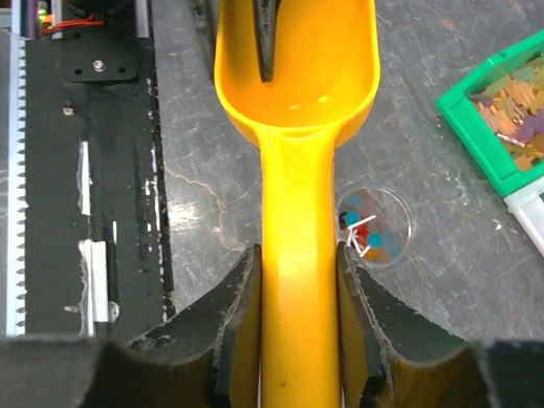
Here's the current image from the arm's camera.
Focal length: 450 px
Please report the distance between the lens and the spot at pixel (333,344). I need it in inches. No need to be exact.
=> 5 inches
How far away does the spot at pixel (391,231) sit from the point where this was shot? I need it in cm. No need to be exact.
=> 44 centimetres
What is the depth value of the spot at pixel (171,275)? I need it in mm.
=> 414 millimetres
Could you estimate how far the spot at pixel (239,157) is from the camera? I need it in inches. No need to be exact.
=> 18 inches
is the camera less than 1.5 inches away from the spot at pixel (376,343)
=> No
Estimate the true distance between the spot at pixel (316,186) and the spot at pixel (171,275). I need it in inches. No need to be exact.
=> 12 inches
